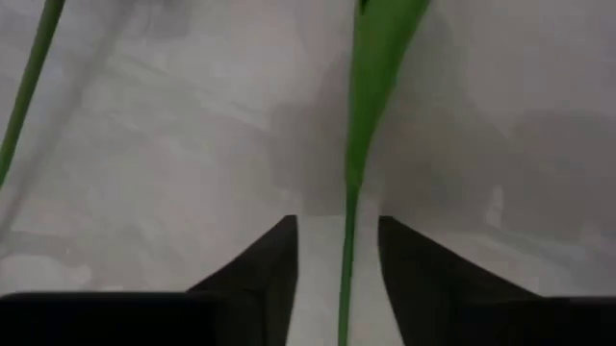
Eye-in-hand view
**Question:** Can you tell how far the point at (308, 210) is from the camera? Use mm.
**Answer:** 121

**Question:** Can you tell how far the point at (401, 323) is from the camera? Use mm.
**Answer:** 85

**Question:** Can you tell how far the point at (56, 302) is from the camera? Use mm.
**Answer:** 34

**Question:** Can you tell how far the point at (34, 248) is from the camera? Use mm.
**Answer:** 179

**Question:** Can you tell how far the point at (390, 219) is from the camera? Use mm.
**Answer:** 102

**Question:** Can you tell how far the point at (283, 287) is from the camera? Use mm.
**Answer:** 75

